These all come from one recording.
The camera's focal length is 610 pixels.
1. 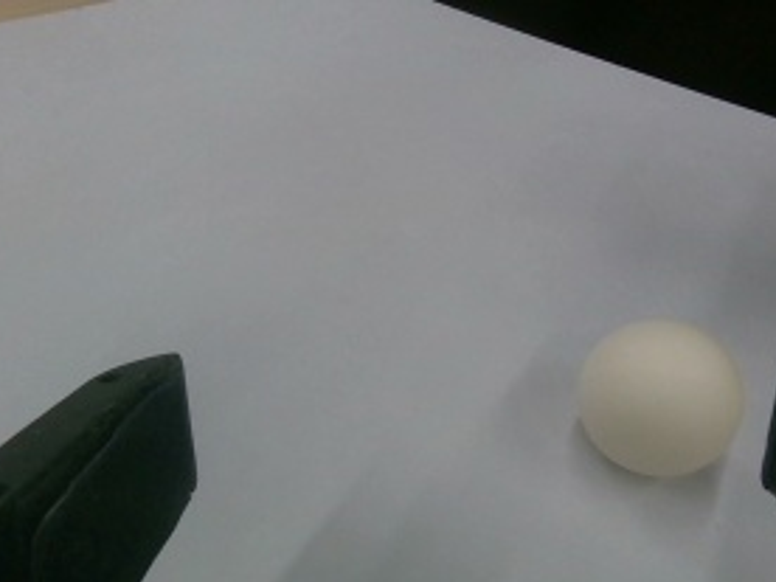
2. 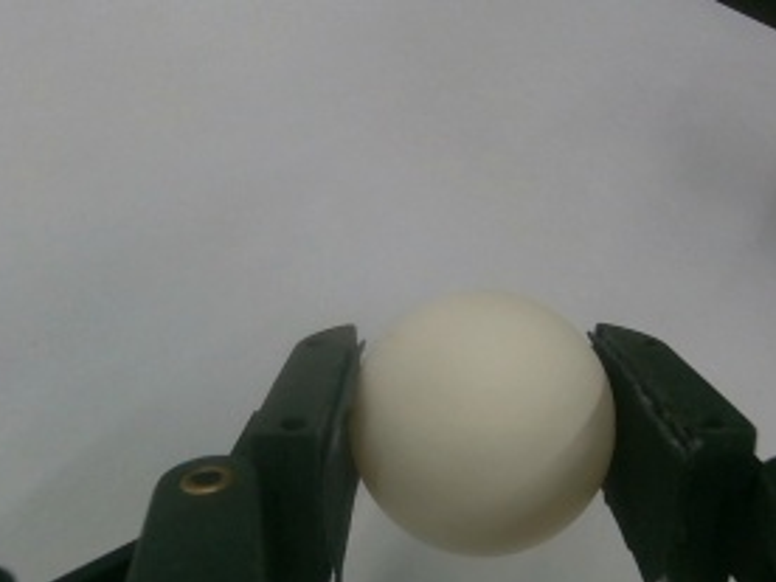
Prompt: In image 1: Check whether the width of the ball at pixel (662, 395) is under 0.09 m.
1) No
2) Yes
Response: 2) Yes

